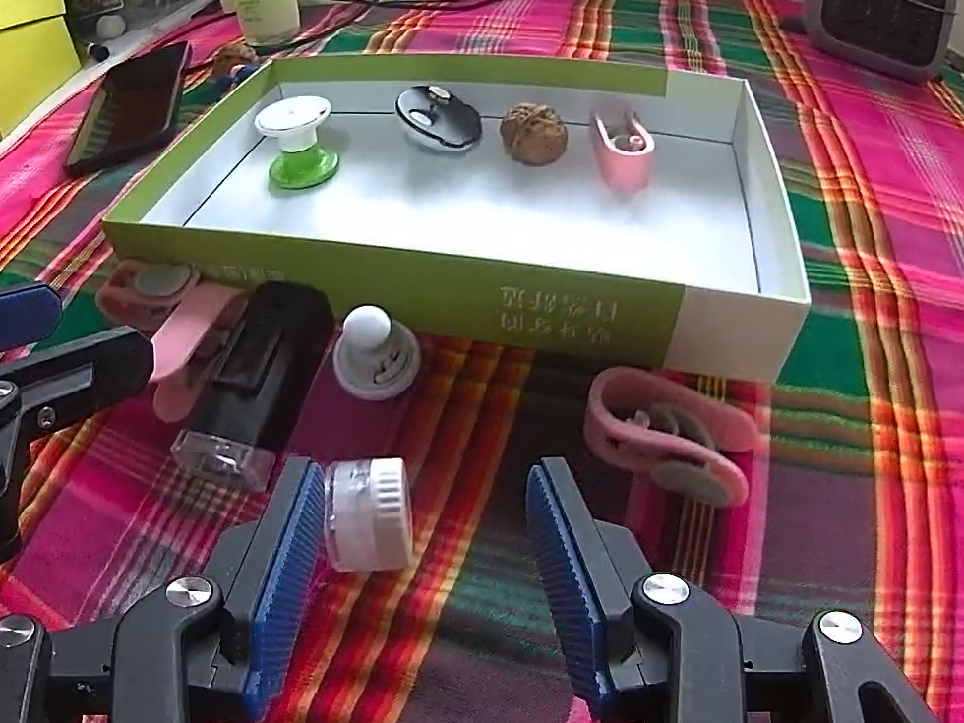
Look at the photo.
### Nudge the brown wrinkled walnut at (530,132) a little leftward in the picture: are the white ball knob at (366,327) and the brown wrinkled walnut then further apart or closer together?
Closer together.

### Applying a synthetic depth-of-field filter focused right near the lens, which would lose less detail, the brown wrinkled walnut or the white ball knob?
The white ball knob.

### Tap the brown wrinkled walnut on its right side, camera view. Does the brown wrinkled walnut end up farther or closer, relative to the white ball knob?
Closer.

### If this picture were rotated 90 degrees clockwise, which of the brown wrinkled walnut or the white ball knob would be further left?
The white ball knob.

